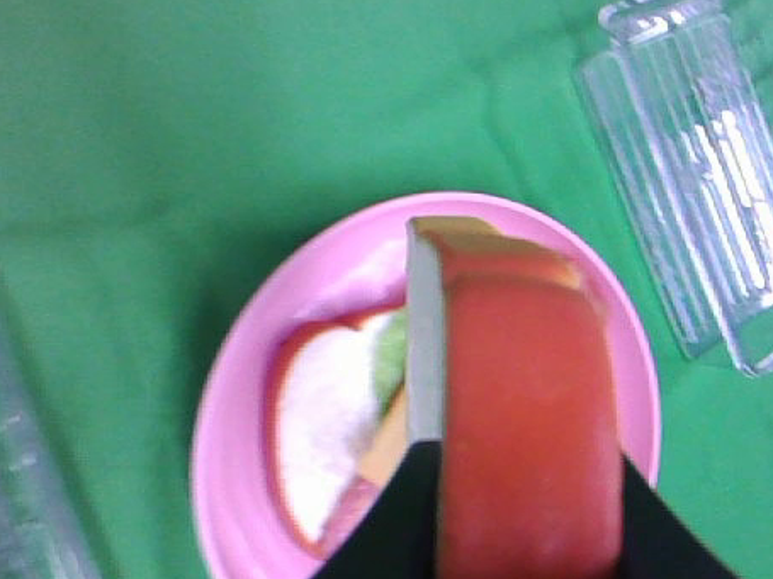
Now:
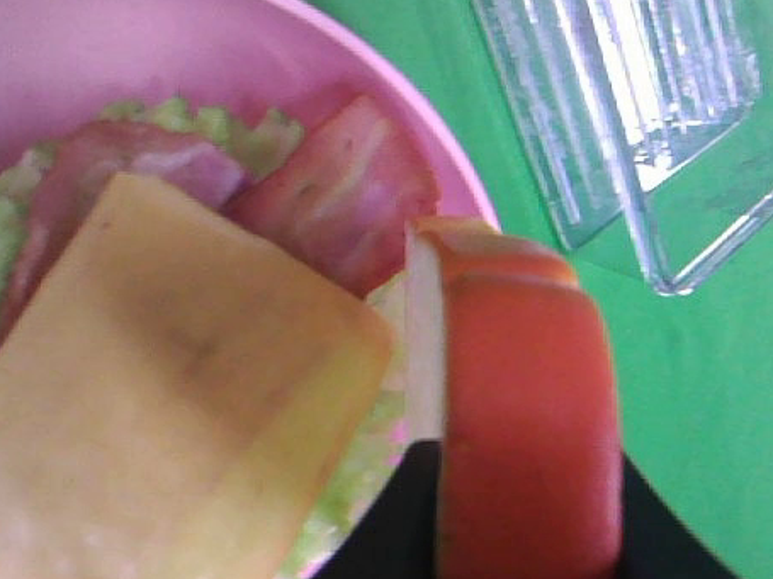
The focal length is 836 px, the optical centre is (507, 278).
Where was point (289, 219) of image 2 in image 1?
hidden
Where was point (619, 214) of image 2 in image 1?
[725, 335]
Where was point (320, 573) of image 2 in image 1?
on the gripper
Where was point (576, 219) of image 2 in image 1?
[697, 338]
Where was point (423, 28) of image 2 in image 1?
[600, 227]
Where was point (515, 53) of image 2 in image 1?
[651, 238]
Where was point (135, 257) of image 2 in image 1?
hidden
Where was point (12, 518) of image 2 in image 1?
hidden
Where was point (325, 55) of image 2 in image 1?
[553, 241]
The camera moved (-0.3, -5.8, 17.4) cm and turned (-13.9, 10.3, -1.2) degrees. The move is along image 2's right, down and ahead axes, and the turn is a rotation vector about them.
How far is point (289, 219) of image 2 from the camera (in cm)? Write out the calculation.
Same point in image 1: hidden, so can't triangulate
Estimated depth ≈ 19.0 cm
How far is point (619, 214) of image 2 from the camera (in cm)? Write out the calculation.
Same point in image 1: (725, 335)
Lens distortion: small
With the camera's turn undone = (725, 335) rotated by (13.9, -10.3, 1.2) degrees = (572, 134)
Shift in y = 134 - 214 = -80 px
Pixels from centre = 134 - 278 = -144 px
Depth = (focal length × move down - pixels from centre × move ahead) / shift = (836 × (-5.8) - (-144) × 17.4) / (-80) = (-4848.8 - (-2505.6)) / (-80) = -2343.2 / (-80) = 29.3 cm
